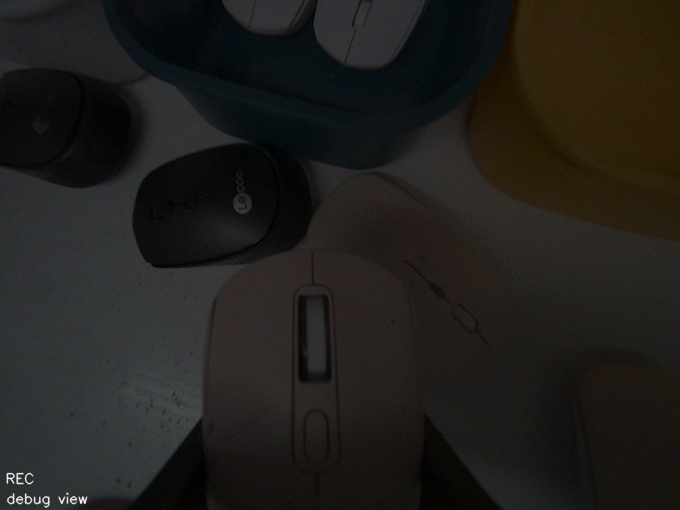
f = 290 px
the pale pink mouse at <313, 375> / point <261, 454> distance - 19 millimetres
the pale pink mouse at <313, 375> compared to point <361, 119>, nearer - The pale pink mouse at <313, 375>
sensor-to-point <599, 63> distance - 179 millimetres
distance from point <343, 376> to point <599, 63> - 227 millimetres
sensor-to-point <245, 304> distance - 74 millimetres
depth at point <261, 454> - 63 millimetres
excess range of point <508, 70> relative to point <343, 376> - 48 millimetres
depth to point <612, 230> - 174 millimetres
